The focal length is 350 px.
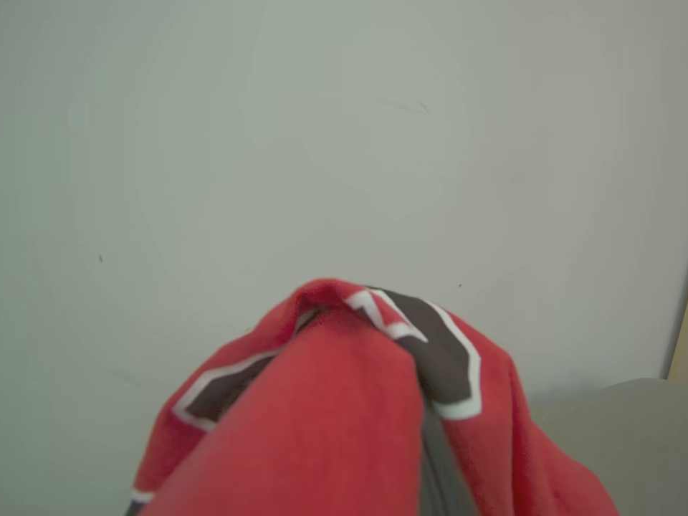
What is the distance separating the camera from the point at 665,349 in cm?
86.6

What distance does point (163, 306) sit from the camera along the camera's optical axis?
0.465 metres

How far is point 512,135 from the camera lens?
0.597 m

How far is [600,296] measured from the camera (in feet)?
2.437

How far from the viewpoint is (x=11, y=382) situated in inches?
16.50

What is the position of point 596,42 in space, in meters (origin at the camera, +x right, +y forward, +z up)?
(0.462, 0.620, 0.397)

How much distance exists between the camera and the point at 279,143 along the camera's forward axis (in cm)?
48.5

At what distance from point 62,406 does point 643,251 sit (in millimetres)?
1133

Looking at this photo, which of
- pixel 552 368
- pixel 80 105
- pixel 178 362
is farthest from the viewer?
pixel 552 368

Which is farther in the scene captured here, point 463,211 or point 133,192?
point 463,211

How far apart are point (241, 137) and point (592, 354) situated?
86.7 centimetres

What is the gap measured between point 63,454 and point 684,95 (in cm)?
132.1

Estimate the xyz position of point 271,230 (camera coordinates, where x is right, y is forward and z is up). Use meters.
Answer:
(-0.099, 0.497, 0.038)

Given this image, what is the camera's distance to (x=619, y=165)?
695 mm

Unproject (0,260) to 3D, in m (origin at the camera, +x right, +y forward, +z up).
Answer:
(-0.384, 0.403, -0.003)

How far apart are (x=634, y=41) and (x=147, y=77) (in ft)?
2.805

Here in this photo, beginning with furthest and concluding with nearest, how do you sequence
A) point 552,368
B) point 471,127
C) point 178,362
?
point 552,368 > point 471,127 > point 178,362

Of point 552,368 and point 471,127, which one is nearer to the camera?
point 471,127

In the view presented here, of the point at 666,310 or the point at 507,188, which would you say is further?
the point at 666,310

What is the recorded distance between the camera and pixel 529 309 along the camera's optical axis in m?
0.672

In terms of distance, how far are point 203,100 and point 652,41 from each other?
0.863 m

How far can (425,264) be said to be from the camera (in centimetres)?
58.1

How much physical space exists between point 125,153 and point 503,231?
1.909 feet
